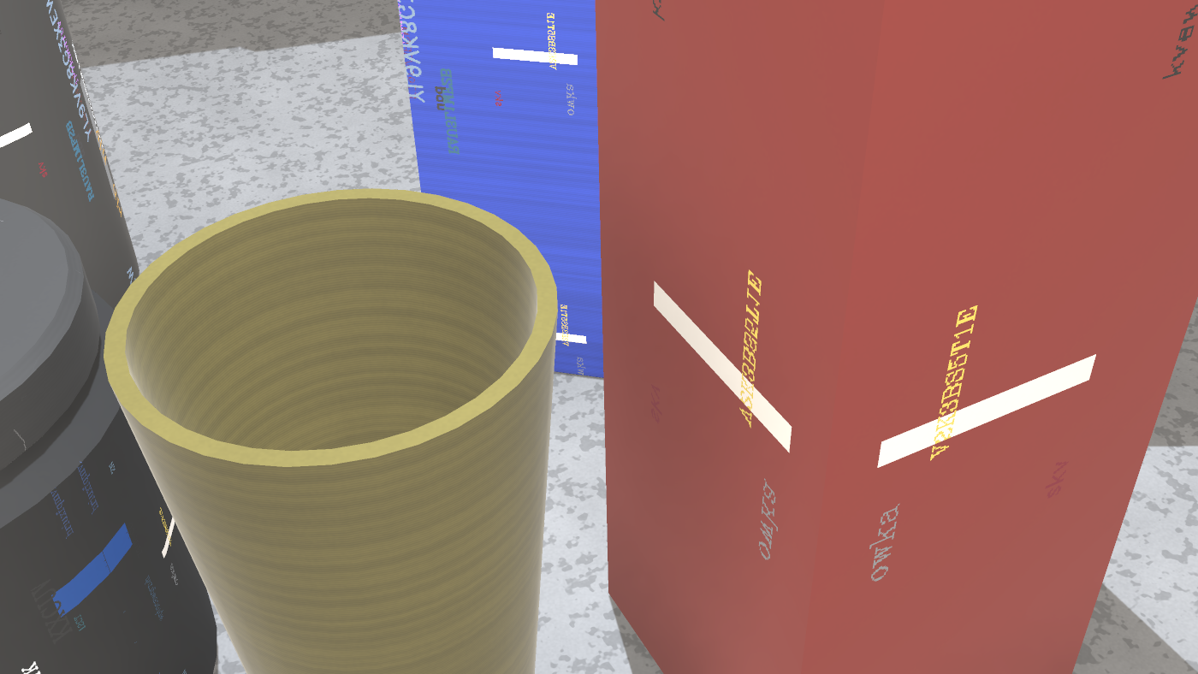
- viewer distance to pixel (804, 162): 17 centimeters
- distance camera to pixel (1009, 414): 20 centimeters
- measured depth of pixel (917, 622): 23 centimeters
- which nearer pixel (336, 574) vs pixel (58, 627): pixel (336, 574)
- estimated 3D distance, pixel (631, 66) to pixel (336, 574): 9 centimeters
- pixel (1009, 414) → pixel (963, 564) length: 3 centimeters
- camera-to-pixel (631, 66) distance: 20 centimeters
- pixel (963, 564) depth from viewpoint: 22 centimeters
